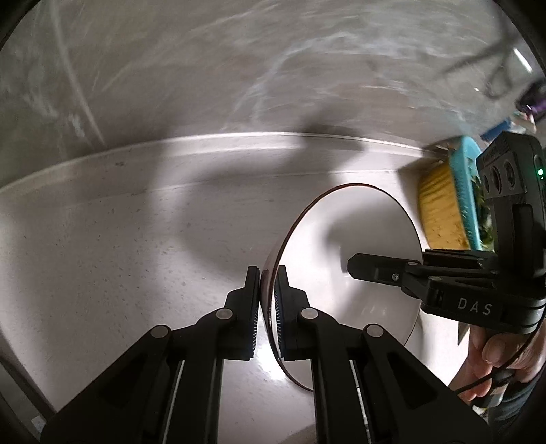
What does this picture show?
A black gripper is at a round, pale, glossy object on a light speckled surface, with a grey marbled surface behind it and a person's hand at the right edge.
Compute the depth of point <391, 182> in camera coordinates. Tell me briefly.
Roughly 35.9 centimetres from the viewpoint.
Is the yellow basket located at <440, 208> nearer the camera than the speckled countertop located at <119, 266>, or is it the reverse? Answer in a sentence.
The speckled countertop is nearer.
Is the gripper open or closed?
Nearly closed, with a narrow gap.
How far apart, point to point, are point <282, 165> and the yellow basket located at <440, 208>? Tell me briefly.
Somewhere around 34.0 centimetres.
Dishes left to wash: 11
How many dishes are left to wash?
11 dishes
